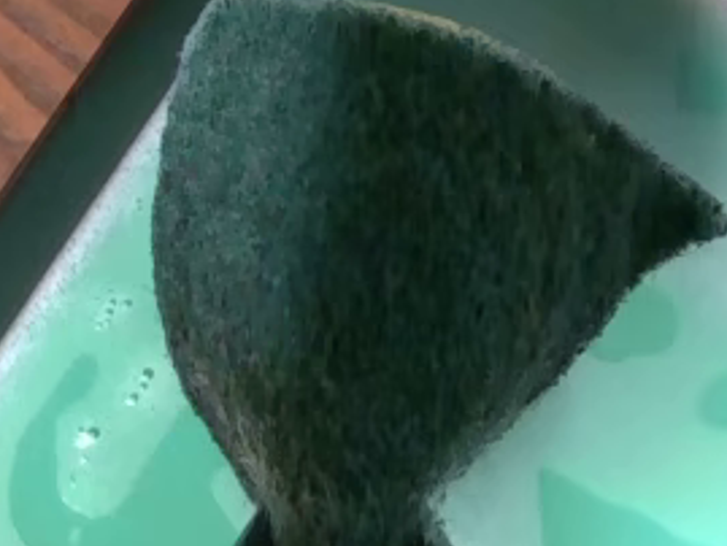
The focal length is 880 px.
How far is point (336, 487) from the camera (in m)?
0.079
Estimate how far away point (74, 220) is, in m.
0.177
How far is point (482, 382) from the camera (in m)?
0.083
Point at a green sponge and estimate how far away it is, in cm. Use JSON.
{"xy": [420, 217], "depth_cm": 8.5}
